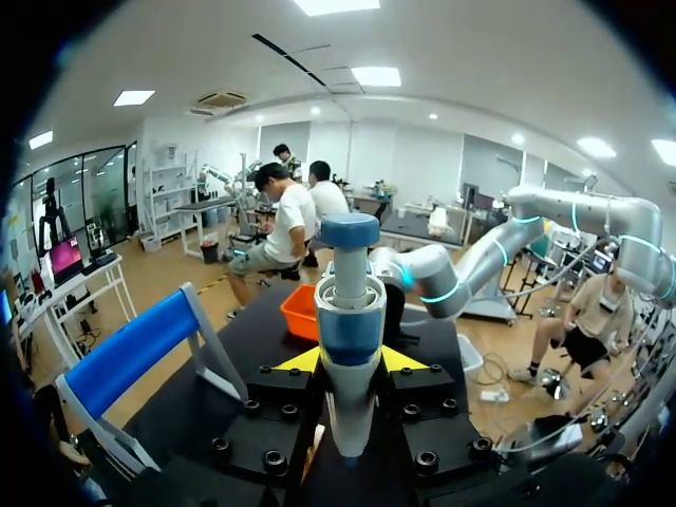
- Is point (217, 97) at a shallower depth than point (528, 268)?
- No.
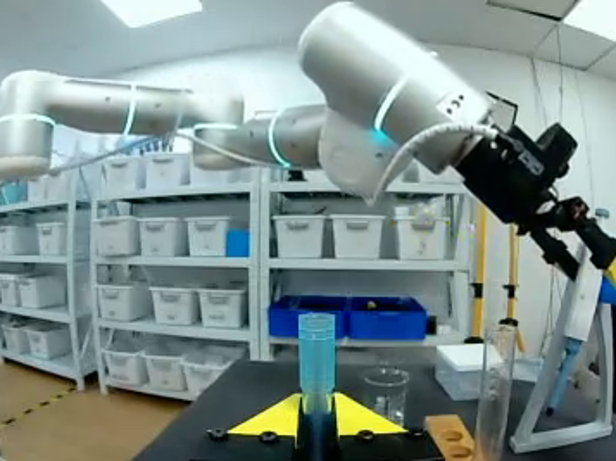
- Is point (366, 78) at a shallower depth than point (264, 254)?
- Yes.
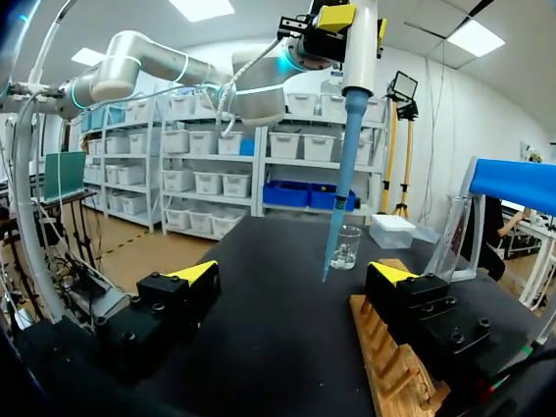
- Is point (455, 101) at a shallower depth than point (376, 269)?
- No.
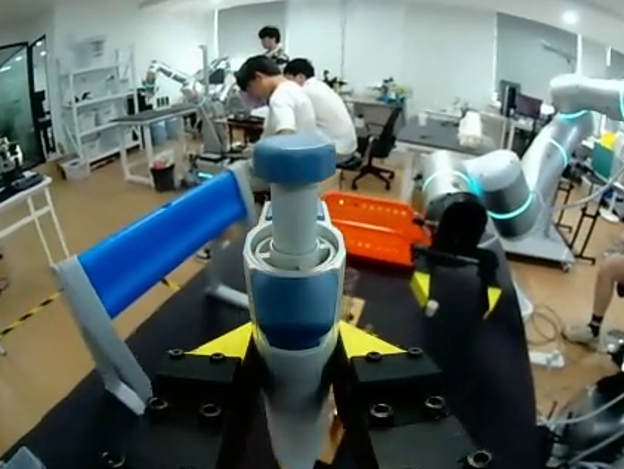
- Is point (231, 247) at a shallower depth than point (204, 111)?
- Yes.
